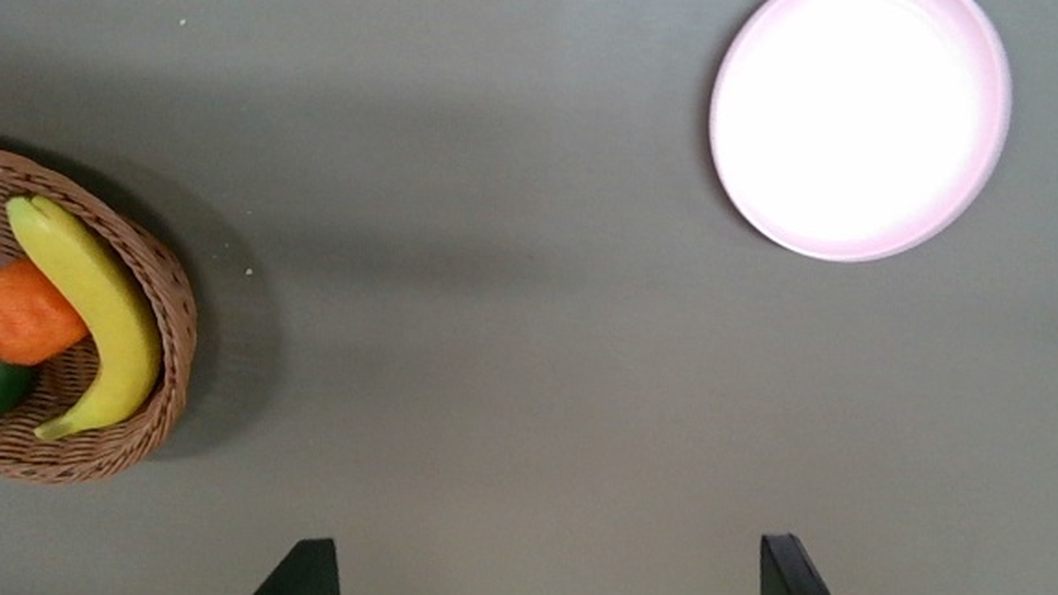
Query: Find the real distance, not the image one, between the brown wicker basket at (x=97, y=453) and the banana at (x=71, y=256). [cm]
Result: 16cm
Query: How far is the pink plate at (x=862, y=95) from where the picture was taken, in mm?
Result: 489mm
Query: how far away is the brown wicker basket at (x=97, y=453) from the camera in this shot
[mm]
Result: 528mm
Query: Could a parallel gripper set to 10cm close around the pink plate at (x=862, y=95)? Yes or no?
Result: No
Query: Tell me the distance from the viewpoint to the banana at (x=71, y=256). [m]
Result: 0.46m
